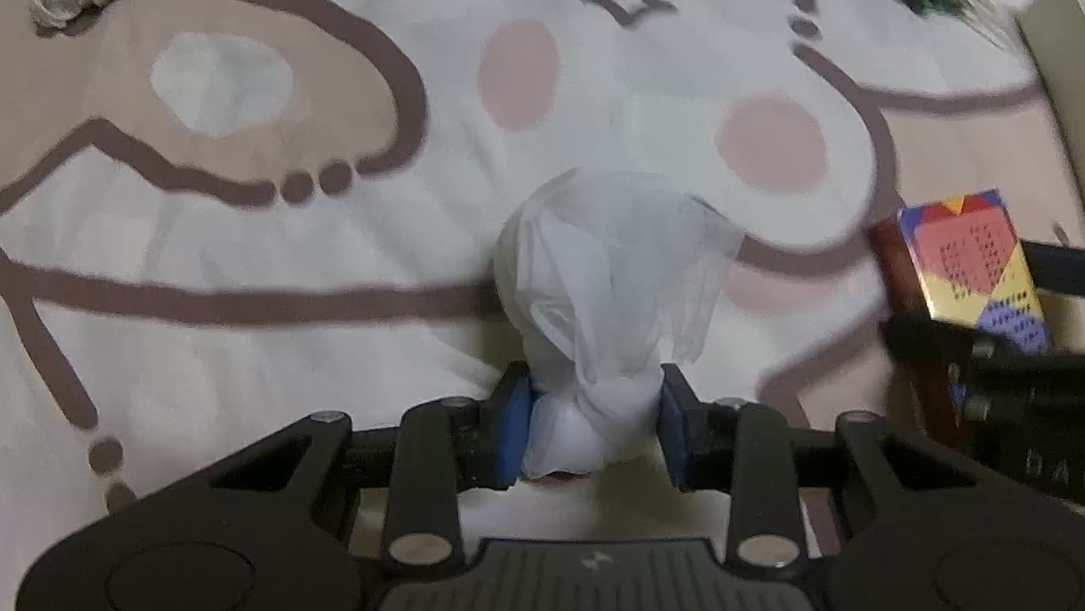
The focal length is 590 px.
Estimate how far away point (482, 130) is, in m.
0.189
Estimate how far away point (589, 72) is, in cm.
20.2
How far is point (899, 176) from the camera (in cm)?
20.7
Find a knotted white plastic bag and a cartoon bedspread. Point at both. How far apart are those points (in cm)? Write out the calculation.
Knotted white plastic bag: at (610, 269), depth ≈ 12.8 cm
Cartoon bedspread: at (238, 201), depth ≈ 16.6 cm
Gap across the image ≈ 12.0 cm
Depth gap = 16.6 - 12.8 = 3.8 cm
Straight-line distance = √(gap across the image² + depth gap²) = √(12.0² + 3.8²) = 12.6 cm
